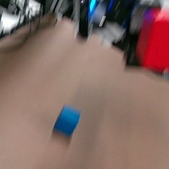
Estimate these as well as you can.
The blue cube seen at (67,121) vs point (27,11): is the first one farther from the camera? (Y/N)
N
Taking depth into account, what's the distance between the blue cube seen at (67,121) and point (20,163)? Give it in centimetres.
~15.9 cm
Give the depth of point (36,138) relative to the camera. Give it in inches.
~24.1 in
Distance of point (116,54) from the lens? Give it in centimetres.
~131.4 cm
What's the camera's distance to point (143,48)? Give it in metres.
~0.297 m
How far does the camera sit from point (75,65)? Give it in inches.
~39.5 in
